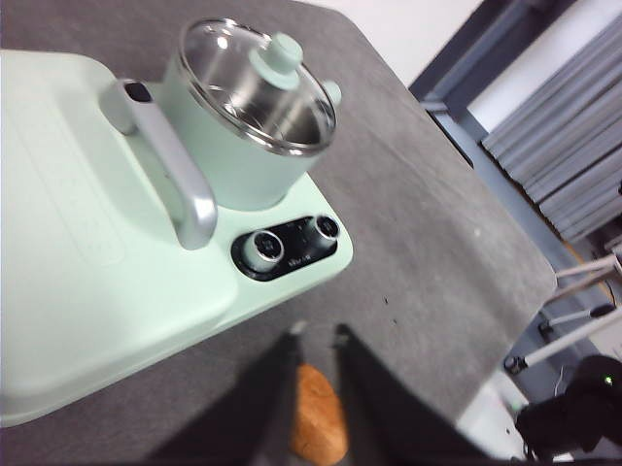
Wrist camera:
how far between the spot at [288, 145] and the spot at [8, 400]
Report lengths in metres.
0.247 m.
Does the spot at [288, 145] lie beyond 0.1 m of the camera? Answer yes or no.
Yes.
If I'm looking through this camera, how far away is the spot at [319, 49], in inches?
33.9 in.
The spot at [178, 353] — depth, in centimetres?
36.3 cm.
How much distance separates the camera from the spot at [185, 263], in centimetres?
30.9 cm.
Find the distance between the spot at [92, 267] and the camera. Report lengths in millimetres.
270 mm.
